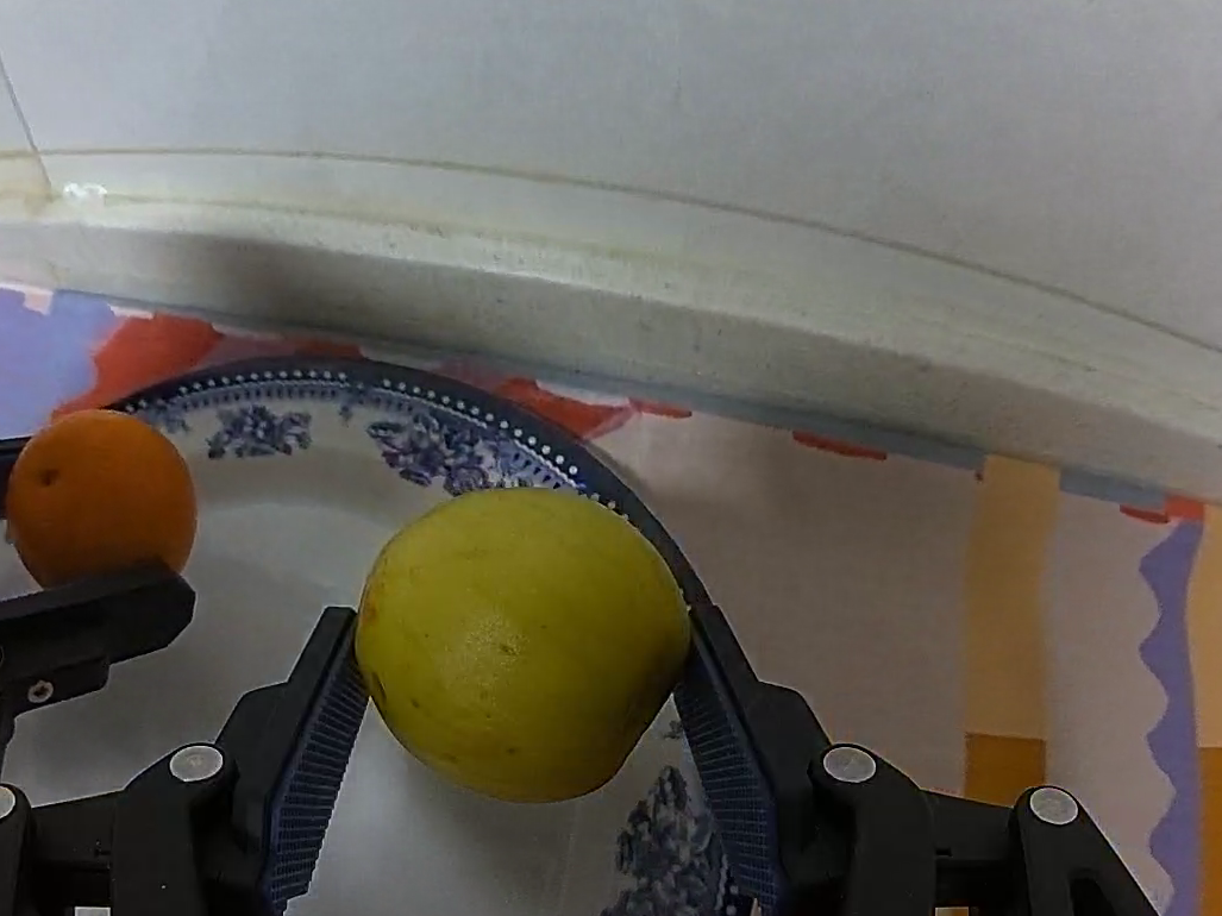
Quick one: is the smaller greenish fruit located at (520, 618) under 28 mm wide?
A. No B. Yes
A
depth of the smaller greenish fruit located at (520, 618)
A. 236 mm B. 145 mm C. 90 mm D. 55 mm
C
